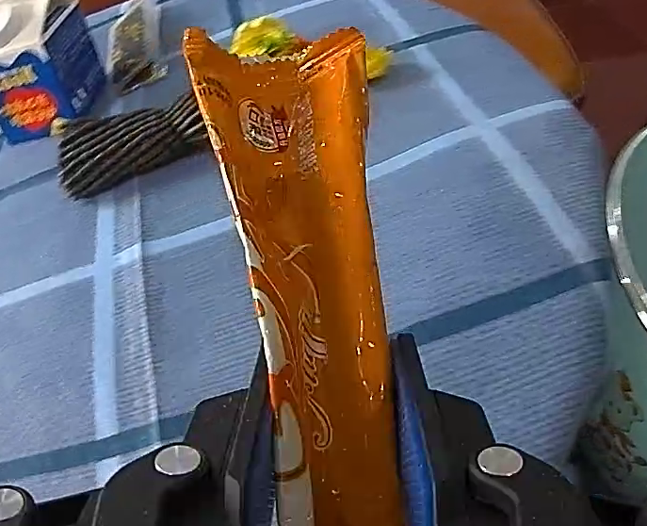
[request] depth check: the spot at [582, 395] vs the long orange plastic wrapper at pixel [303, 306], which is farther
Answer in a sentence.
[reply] When the spot at [582, 395] and the long orange plastic wrapper at pixel [303, 306] are compared by camera distance, the farther is the spot at [582, 395].
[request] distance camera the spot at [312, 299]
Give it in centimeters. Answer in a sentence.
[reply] The depth of the spot at [312, 299] is 10.6 cm.
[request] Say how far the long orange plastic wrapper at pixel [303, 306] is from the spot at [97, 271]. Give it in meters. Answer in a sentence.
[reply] The real-world distance between the long orange plastic wrapper at pixel [303, 306] and the spot at [97, 271] is approximately 0.214 m.
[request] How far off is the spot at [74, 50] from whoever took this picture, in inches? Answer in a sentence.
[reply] The range from the camera to the spot at [74, 50] is 14.9 in.
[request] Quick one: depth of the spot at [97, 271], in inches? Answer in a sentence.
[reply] From the viewpoint of this photo, the spot at [97, 271] is 11.3 in away.
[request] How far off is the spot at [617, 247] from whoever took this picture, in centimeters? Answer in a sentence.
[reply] The distance between the lens and the spot at [617, 247] is 24.0 cm.
